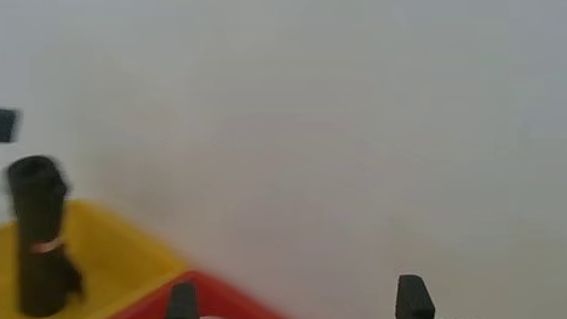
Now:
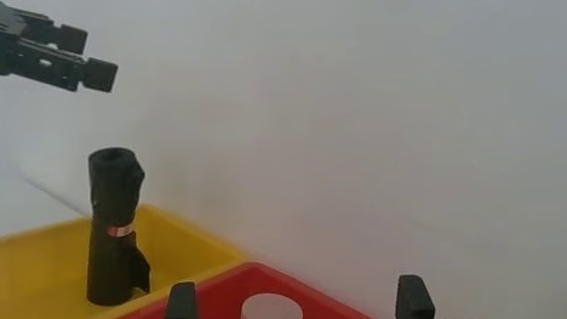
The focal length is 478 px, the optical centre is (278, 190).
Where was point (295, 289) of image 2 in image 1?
[234, 303]
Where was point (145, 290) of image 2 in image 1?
[80, 301]
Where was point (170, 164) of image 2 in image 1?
[103, 159]
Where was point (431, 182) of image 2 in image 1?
[372, 208]
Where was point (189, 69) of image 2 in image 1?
[118, 60]
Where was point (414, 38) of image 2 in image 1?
[359, 57]
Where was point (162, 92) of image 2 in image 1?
[90, 82]
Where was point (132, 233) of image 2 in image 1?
[61, 245]
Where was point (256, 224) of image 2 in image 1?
[195, 229]
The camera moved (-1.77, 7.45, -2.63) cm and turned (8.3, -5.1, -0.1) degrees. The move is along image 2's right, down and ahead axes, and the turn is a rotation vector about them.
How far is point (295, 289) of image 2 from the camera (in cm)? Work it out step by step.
Match in image 1: (234, 303)
Lens distortion: small
Corrected for the turn = (234, 303) rotated by (-8.3, 5.1, 0.1) degrees = (275, 379)
Parallax in y = 379 − 289 = 90 px
Pixels from centre = 379 − 190 = 189 px
Depth = (focal length × move down − pixels from centre × move ahead) ÷ parallax = (478 × 7.45 − 189 × (-2.63)) ÷ 90 = (3561.1 − (-497.07)) ÷ 90 = 4058.17 ÷ 90 = 45.1 cm
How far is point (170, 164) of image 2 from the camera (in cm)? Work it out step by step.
Match in image 1: (103, 159)
Lens distortion: small
Corrected for the turn = (103, 159) rotated by (-8.3, 5.1, 0.1) degrees = (150, 228)
Parallax in y = 228 − 164 = 64 px
Pixels from centre = 228 − 190 = 38 px
Depth = (focal length × move down − pixels from centre × move ahead) ÷ parallax = (478 × 7.45 − 38 × (-2.63)) ÷ 64 = (3561.1 − (-99.94)) ÷ 64 = 3661.04 ÷ 64 = 57.2 cm
